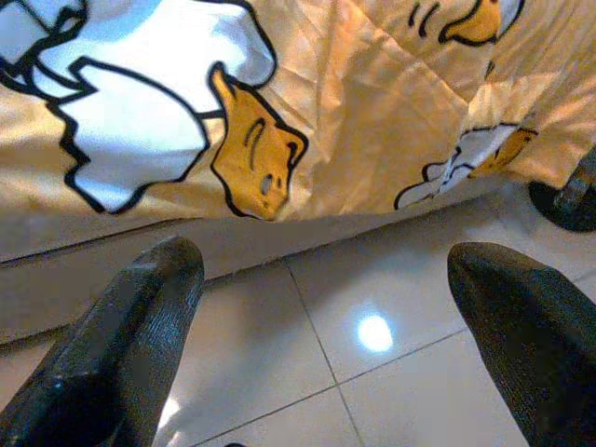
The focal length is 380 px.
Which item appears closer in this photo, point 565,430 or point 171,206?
point 565,430

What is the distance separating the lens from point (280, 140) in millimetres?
366

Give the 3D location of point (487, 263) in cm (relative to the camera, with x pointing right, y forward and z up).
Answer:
(4.3, 8.5, -0.9)

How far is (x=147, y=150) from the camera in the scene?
0.241 m

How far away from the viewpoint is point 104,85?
23.3cm

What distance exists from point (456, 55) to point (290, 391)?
0.562 m

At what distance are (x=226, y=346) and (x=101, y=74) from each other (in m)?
0.538

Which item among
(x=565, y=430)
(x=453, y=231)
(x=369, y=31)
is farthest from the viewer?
(x=453, y=231)

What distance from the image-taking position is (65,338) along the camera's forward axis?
6.3 centimetres

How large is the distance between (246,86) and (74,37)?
124mm

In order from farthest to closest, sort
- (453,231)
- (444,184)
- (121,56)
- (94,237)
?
(453,231) > (444,184) > (94,237) > (121,56)

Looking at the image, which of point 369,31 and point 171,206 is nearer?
point 171,206

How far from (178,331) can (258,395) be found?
0.623 metres

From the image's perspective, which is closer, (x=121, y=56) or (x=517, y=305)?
(x=517, y=305)

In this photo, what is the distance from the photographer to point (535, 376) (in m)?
0.070

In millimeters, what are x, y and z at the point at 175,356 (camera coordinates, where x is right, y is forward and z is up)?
(-26, 83, -29)

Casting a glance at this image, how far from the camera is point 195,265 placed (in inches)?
3.84

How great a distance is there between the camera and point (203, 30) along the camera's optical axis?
26.6 centimetres

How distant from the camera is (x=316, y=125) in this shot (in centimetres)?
37.6

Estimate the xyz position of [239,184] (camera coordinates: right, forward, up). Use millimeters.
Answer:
(-49, 331, 32)

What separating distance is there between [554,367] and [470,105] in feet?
1.563

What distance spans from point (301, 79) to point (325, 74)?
0.078 ft

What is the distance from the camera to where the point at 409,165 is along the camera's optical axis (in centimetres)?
48.3
